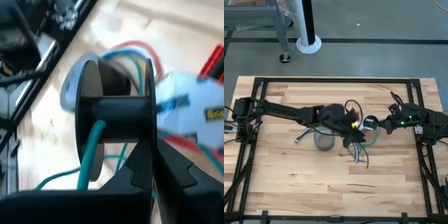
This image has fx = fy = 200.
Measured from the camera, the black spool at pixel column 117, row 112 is 4.3 in away.
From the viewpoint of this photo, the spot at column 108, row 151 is 13.1 in away.
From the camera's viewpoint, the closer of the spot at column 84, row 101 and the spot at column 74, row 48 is the spot at column 84, row 101.
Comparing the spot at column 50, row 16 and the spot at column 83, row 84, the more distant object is the spot at column 50, row 16.
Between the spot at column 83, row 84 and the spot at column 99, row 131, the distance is 1.0 in.
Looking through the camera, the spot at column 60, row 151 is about 17.8 in away.
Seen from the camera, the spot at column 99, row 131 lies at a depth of 4.2 in.
